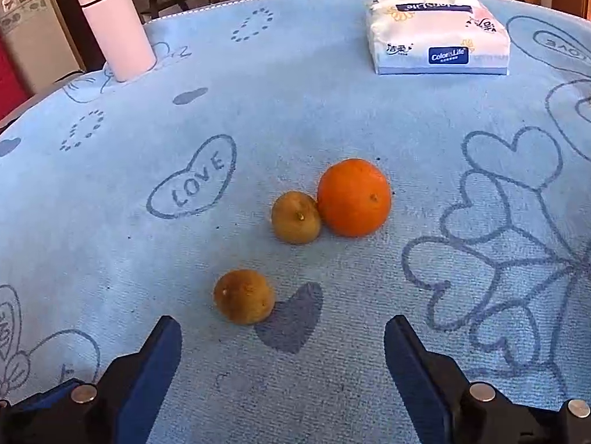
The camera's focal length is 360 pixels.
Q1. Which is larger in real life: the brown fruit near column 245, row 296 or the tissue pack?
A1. The tissue pack

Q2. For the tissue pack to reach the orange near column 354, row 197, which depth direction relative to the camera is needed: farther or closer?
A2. Closer

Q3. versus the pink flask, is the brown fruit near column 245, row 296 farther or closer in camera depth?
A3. Closer

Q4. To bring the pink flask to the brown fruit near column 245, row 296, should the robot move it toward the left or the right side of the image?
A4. Right

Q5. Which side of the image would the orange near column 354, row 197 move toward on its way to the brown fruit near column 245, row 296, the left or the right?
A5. Left

